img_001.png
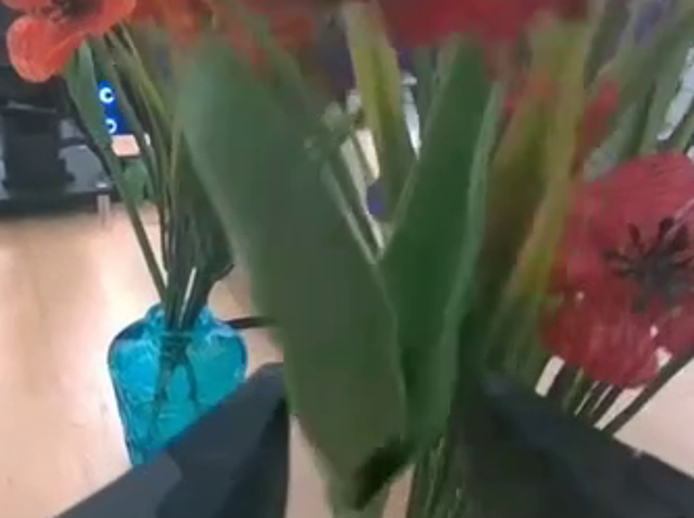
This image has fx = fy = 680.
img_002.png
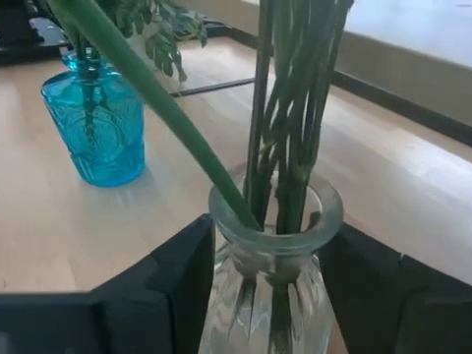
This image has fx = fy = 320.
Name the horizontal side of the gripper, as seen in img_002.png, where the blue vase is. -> left
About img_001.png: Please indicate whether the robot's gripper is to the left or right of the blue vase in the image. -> right
